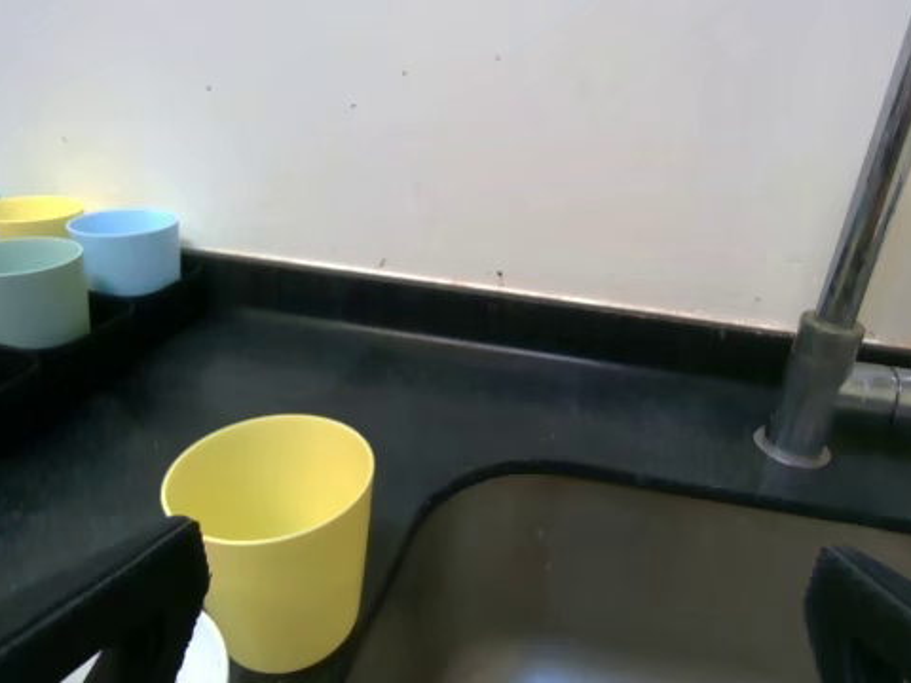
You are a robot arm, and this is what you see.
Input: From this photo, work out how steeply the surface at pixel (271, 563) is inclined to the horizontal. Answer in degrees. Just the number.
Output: 87
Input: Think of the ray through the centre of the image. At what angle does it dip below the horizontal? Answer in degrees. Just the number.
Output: 27
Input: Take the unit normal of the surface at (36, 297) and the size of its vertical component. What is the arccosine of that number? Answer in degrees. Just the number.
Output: 90
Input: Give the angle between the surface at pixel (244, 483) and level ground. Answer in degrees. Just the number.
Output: 76
